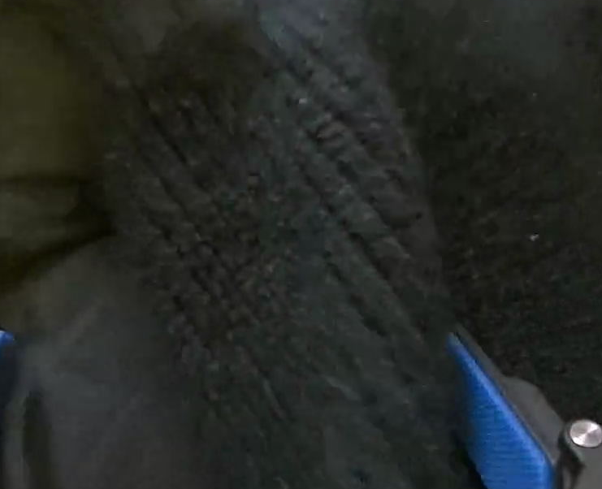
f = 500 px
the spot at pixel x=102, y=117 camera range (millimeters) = 113
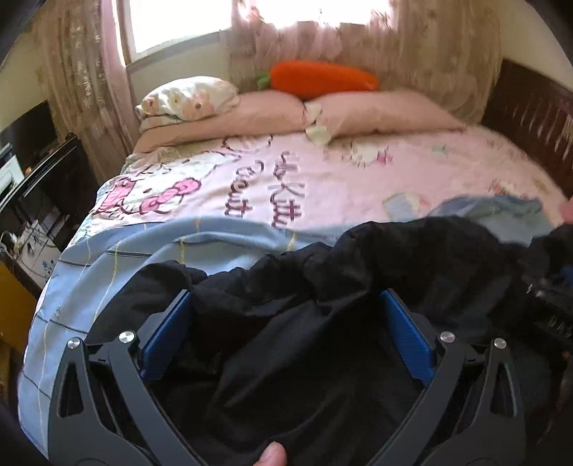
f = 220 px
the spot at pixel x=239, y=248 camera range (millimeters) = 314
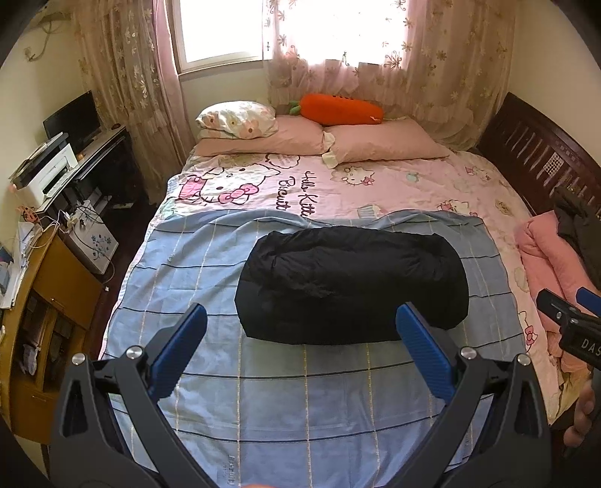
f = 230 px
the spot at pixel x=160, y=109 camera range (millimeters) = 1070
